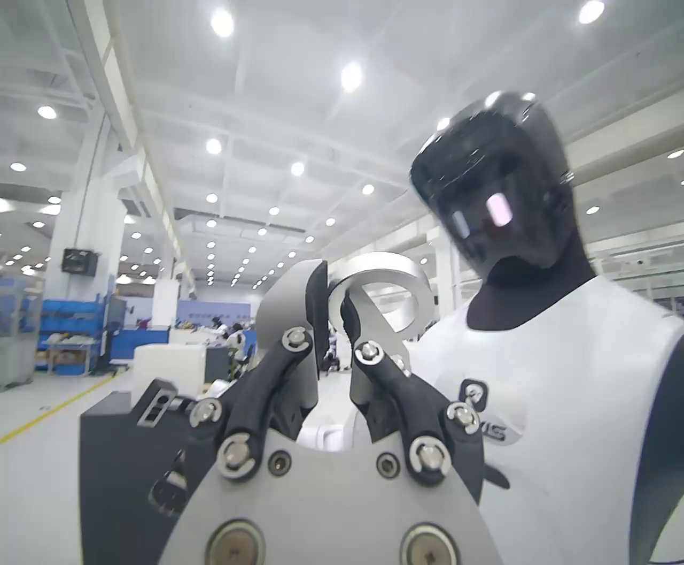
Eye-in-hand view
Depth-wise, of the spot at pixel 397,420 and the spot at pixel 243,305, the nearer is the spot at pixel 397,420.
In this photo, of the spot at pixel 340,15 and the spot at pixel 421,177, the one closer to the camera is the spot at pixel 421,177.
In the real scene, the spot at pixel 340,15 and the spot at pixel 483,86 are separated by 2.32 meters, point to point.
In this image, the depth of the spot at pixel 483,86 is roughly 3.68 meters.
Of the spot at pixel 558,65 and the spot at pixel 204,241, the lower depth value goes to the spot at pixel 558,65.
